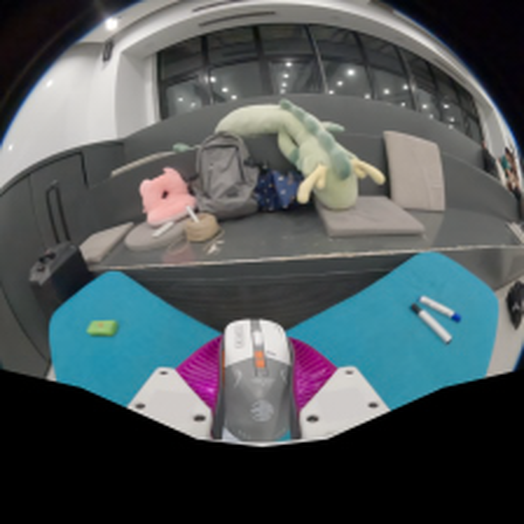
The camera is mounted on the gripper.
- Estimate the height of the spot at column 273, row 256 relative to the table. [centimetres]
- 0.0 cm
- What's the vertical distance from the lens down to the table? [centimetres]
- 32.4 cm
